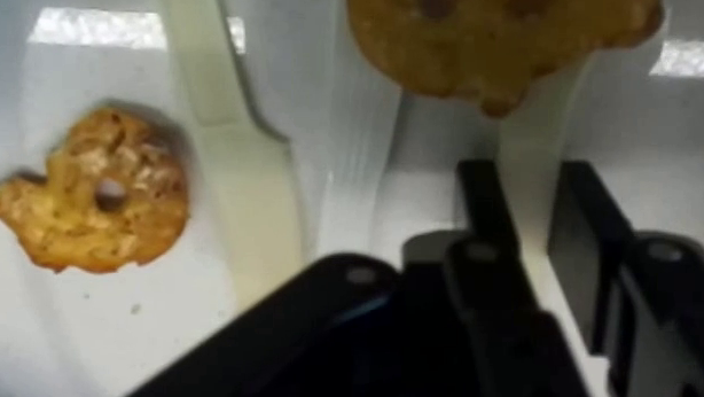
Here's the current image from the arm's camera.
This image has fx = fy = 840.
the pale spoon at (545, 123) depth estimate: 16.4 centimeters
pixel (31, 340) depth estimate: 19.4 centimeters
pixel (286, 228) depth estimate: 17.8 centimeters
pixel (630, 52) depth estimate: 16.0 centimeters
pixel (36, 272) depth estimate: 18.5 centimeters
